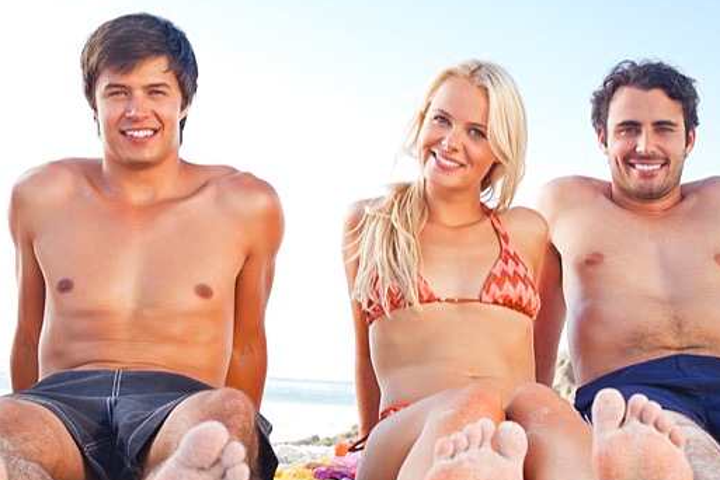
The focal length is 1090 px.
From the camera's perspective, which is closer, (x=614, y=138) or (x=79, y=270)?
(x=79, y=270)

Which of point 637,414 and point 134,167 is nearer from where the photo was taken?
point 637,414

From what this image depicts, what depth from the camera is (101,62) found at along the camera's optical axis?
3.84m

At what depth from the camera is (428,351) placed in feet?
12.3

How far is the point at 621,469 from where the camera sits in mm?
2508

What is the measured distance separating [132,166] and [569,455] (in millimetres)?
1866

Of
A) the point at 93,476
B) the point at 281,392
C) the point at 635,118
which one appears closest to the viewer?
the point at 93,476

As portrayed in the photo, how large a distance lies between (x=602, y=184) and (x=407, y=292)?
136 cm

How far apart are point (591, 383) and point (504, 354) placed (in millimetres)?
597

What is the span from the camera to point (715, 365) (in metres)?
4.10

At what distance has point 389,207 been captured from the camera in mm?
4044

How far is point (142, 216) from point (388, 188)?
3.10 feet

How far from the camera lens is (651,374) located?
13.4ft

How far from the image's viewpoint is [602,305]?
435cm

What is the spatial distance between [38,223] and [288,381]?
58.0ft

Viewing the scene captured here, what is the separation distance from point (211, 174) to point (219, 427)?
1857 millimetres

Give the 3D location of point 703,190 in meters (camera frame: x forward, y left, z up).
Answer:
(4.71, -1.46, 0.21)

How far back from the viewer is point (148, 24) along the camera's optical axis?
152 inches

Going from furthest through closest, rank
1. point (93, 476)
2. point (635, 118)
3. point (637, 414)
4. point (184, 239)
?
1. point (635, 118)
2. point (184, 239)
3. point (93, 476)
4. point (637, 414)

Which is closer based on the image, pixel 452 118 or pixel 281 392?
pixel 452 118

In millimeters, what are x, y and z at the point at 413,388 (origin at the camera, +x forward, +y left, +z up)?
(3685, -176, -493)

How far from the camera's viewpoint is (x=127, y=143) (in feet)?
12.5

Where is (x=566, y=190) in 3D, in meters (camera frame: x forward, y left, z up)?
(4.67, -0.87, 0.21)
